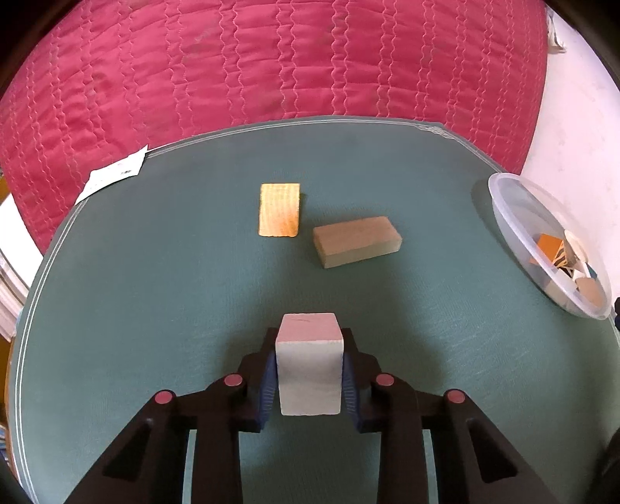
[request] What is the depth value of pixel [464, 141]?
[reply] Approximately 375 mm.
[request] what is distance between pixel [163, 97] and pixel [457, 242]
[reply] About 512 mm.
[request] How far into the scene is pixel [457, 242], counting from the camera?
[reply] About 182 mm from the camera.
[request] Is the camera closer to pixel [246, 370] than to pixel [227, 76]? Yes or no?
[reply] Yes
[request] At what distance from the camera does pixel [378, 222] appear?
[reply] I'd estimate 172 mm.
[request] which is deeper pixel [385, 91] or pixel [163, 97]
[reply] Pixel [385, 91] lies farther out.
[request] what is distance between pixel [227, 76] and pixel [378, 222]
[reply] The distance is about 395 mm.
